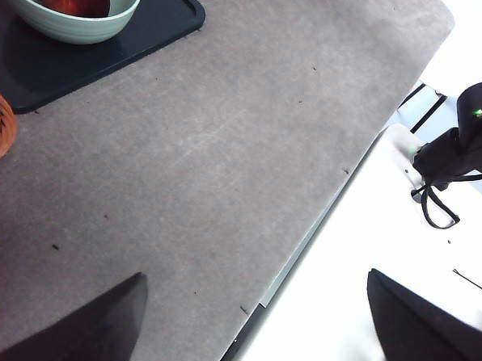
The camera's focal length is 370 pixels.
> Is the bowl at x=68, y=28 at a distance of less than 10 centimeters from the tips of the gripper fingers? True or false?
False.
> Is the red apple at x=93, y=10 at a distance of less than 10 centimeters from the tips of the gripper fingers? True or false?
False.
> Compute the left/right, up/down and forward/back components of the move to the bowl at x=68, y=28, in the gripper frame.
Left 16.1 centimeters, up 9.2 centimeters, forward 23.5 centimeters.
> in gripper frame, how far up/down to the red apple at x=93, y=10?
Up 10.9 centimeters.
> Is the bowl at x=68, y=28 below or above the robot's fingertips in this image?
Above.
